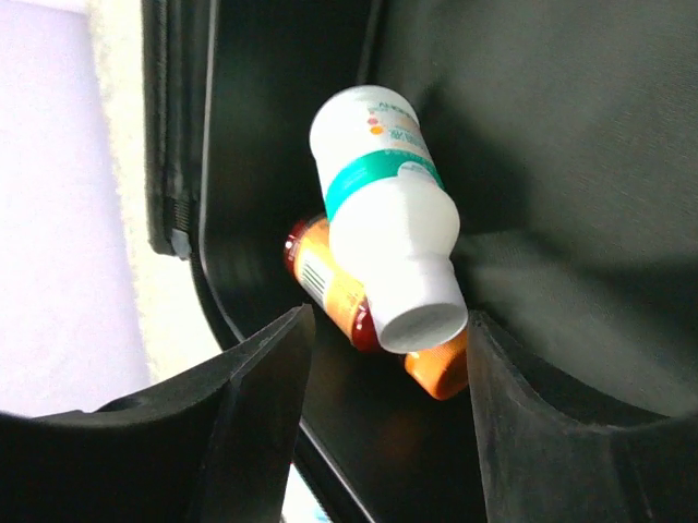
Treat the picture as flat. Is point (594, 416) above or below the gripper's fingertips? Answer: below
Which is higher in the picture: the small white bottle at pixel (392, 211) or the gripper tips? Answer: the small white bottle at pixel (392, 211)
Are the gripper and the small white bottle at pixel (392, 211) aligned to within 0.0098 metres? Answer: no
